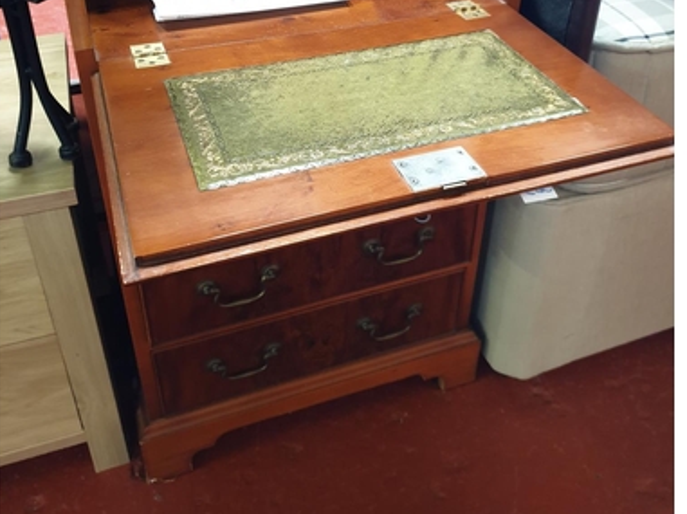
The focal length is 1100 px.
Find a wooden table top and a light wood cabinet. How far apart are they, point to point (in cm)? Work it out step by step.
Wooden table top: pixel (357, 181), depth ~ 120.5 cm
Light wood cabinet: pixel (45, 294), depth ~ 146.2 cm
Gap across the image ~ 44.1 cm
Depth gap = 146.2 - 120.5 = 25.7 cm
Total distance = sqrt(gap across the image**2 + depth gap**2) = sqrt(44.1**2 + 25.7**2) = 51.0 cm
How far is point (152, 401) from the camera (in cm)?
157.8
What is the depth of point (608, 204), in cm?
164.1
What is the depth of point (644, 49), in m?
1.546
